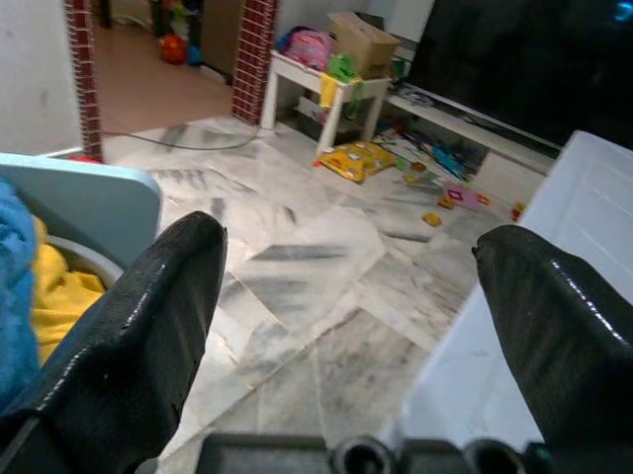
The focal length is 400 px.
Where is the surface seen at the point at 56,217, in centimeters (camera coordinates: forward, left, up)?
(41.7, 26.9, 1.6)

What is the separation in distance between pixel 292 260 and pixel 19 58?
967 millimetres

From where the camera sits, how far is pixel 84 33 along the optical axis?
1.213 m

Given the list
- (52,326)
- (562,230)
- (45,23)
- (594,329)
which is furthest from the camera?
(45,23)

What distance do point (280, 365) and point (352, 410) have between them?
0.200 m

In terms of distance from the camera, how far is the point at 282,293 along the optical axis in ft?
3.835

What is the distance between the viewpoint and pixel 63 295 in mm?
330

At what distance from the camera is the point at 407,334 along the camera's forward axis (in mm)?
1160

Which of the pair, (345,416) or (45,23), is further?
(45,23)

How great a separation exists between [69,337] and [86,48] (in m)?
1.474

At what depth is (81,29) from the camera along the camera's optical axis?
3.938 feet

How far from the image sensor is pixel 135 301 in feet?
0.211

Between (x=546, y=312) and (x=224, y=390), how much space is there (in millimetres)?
931

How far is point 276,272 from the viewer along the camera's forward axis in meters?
1.233

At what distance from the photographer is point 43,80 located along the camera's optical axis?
120.3cm

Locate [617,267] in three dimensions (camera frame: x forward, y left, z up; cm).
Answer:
(33.3, -25.1, -2.8)

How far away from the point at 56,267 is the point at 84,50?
1.174 m

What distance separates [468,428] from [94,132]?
59.65 inches

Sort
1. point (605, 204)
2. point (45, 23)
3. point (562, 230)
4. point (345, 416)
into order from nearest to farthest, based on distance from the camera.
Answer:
1. point (562, 230)
2. point (605, 204)
3. point (345, 416)
4. point (45, 23)

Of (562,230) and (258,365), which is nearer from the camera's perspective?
(562,230)

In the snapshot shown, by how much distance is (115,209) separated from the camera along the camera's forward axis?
0.431m

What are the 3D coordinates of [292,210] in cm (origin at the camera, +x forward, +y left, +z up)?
(150.9, 8.8, 8.4)

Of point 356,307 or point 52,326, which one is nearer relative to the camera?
point 52,326
